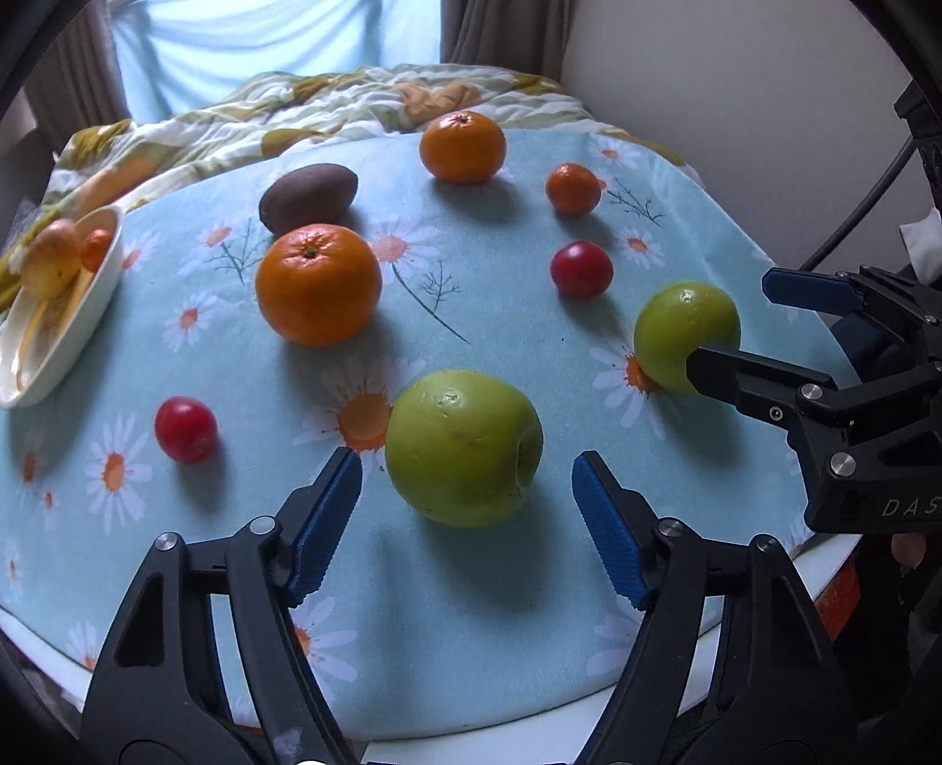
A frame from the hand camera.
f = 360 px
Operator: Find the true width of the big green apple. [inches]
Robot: Somewhere near 1.9 inches.
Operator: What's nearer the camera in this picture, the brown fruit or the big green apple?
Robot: Pretty sure it's the big green apple.
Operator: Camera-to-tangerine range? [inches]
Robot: Maybe 8.1 inches.
